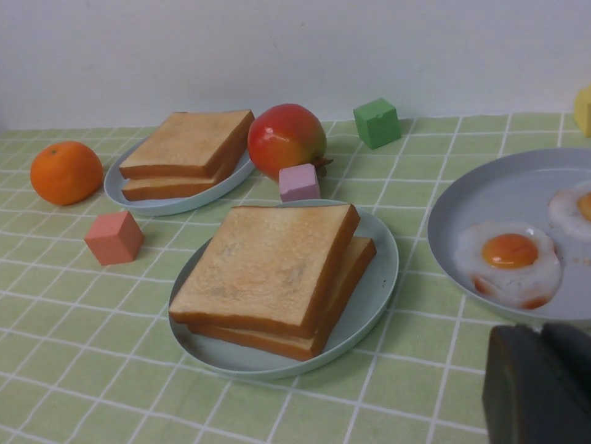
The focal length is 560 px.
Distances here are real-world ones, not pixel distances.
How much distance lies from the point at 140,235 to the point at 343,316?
251mm

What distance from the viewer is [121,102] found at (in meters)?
0.80

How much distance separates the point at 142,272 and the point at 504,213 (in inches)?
13.06

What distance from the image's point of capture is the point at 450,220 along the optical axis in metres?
0.46

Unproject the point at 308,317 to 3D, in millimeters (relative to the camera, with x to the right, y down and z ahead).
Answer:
(9, 64, 374)

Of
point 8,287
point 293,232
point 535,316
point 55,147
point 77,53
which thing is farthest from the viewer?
point 77,53

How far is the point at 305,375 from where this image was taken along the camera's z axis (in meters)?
0.39

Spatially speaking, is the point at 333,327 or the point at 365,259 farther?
the point at 365,259

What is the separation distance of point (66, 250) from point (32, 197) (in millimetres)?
167

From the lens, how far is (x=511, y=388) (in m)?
0.09

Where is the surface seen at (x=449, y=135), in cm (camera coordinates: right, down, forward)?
(15.9, -8.9, 57.4)

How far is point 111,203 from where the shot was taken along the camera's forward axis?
25.84 inches

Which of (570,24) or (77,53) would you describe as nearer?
(570,24)

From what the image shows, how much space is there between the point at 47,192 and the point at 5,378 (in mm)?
247

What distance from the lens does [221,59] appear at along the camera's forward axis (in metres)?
0.68

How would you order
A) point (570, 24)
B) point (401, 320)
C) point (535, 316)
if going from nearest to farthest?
point (535, 316) < point (401, 320) < point (570, 24)

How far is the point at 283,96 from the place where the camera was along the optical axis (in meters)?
0.68

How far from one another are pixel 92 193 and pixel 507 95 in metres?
0.49

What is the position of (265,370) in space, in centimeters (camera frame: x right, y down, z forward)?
(-2.2, 10.6, 39.7)

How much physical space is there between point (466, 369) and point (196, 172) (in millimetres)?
346

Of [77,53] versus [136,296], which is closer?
[136,296]

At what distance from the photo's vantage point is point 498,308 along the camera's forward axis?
36.7cm

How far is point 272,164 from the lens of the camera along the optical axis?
21.47 inches
